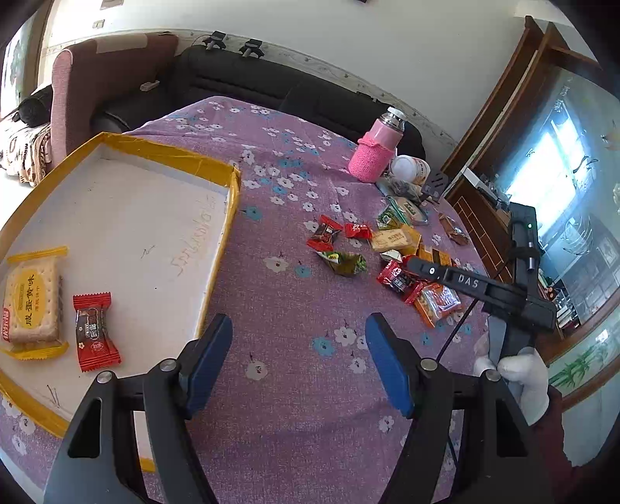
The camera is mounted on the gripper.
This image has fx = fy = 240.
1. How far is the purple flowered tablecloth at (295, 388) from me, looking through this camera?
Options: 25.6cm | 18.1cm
18.1cm
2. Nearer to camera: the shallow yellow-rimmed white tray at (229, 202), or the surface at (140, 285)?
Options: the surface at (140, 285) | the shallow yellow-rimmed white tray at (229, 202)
the surface at (140, 285)
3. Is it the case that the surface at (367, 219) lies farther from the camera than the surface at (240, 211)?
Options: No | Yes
Yes
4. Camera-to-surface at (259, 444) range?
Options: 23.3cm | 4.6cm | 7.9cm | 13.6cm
13.6cm
